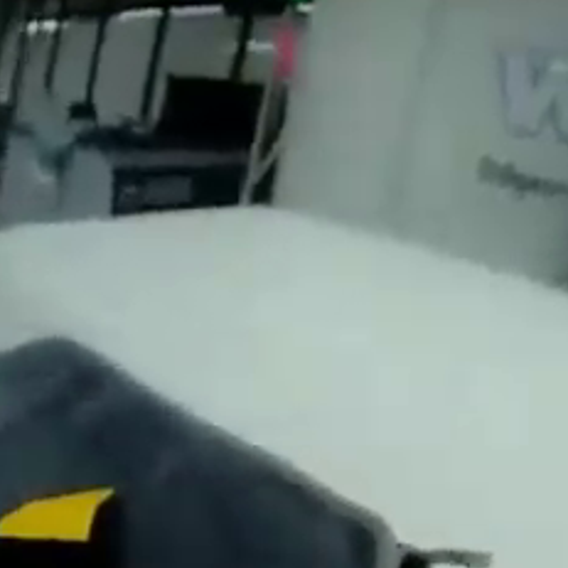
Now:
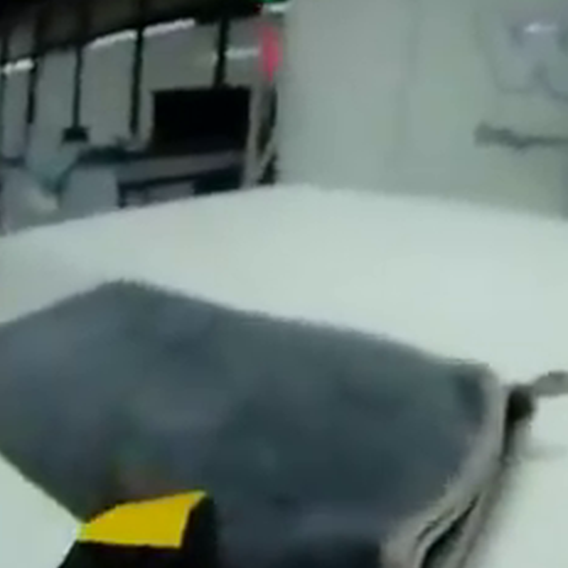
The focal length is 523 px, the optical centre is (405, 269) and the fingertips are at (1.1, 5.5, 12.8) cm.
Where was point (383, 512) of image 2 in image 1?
out of view
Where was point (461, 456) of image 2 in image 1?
out of view
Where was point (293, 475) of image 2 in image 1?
out of view
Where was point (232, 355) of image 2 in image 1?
[144, 462]
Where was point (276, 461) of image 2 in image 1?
out of view
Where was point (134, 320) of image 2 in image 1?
[61, 397]
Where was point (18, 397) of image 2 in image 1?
out of view
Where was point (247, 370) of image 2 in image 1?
[153, 483]
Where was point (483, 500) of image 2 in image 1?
out of view
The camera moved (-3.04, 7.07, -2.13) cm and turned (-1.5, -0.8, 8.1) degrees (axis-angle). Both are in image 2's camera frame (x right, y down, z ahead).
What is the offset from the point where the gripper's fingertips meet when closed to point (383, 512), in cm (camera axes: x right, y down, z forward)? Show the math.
Match in image 1: out of view, so can't triangulate
Estimated depth ~ 15.3 cm
Right of the camera ~ -0.7 cm
Down from the camera ~ 7.7 cm
From the fingertips = (right, down, depth) - fingertips = (-0.7, 7.7, 15.3) - (1.1, 5.5, 12.8) = (-1.8, 2.2, 2.5) cm
Is that point where the fingertips would close? no
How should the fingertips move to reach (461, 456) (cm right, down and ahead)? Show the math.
Match in image 1: out of view, so can't triangulate
Estimated depth ~ 20.0 cm
Right of the camera ~ 2.2 cm
Down from the camera ~ 7.5 cm
From the fingertips = (right, down, depth) - fingertips = (2.2, 7.5, 20.0) - (1.1, 5.5, 12.8) = (1.1, 2.0, 7.2) cm
Is that point where the fingertips would close? no
